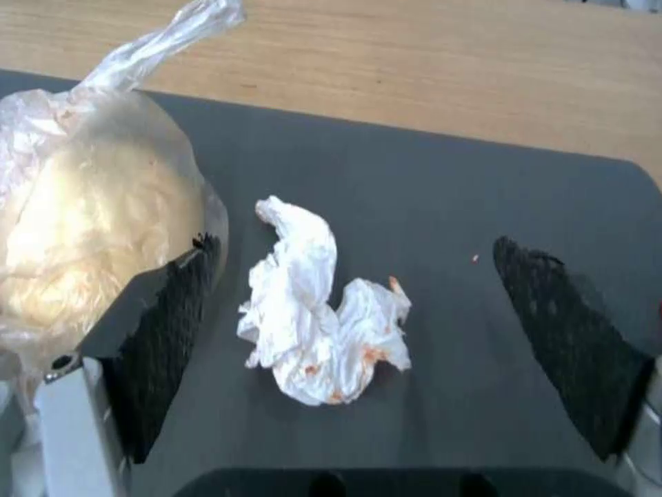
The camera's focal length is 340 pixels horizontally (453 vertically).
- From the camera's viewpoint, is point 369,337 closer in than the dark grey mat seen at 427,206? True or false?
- True
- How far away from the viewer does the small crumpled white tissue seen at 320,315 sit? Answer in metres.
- 0.135 metres
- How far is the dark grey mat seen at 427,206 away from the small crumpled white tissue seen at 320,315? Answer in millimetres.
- 98 millimetres
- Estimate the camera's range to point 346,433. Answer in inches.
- 5.2 inches
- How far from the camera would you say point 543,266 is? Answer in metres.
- 0.096 metres
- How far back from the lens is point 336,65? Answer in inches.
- 10.8 inches
